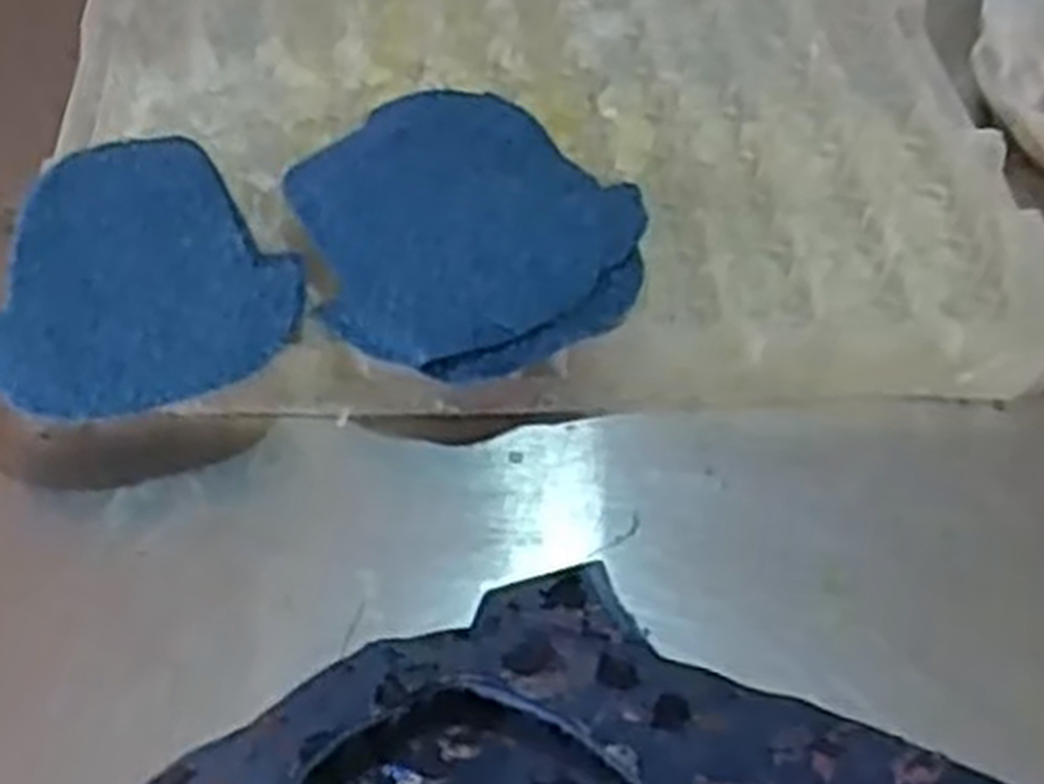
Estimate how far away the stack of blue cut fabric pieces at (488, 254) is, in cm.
57.4
